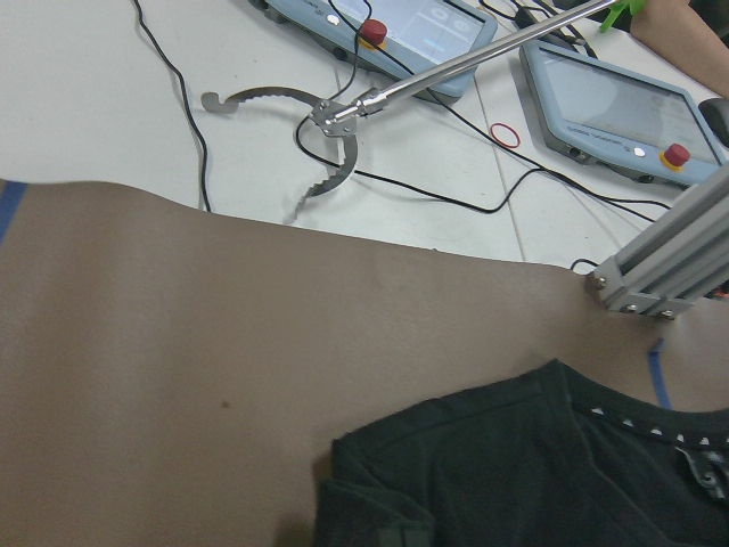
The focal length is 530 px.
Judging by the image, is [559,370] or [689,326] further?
[689,326]

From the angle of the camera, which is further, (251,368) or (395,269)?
(395,269)

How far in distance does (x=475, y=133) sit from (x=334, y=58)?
19.0 cm

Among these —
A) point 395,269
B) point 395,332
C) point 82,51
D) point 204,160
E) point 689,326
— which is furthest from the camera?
point 82,51

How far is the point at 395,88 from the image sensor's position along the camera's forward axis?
0.564 m

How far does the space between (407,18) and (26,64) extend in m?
0.435

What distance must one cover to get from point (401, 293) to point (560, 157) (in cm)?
43.8

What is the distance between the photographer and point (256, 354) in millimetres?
269

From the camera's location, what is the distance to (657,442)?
1.042 feet

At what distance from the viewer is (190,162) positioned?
0.465m

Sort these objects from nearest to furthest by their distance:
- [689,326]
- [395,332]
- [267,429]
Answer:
[267,429] → [395,332] → [689,326]

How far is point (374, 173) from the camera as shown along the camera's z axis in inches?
21.09

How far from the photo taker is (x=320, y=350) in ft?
0.926

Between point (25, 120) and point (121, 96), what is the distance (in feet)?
0.273

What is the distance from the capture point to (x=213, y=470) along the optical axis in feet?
0.760

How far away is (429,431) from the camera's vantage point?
0.887 feet

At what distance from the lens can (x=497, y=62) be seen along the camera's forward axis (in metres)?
0.753

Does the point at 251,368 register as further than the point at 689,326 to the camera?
No

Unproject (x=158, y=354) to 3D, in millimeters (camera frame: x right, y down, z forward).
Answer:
(-98, 37, 252)

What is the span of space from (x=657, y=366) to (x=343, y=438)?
0.234 meters

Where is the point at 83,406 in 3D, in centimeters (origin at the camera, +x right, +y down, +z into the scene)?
(-12.1, 5.6, 22.8)

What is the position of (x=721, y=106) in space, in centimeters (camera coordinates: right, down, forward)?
(58.3, -27.8, 86.2)

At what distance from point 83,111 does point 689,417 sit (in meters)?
0.520
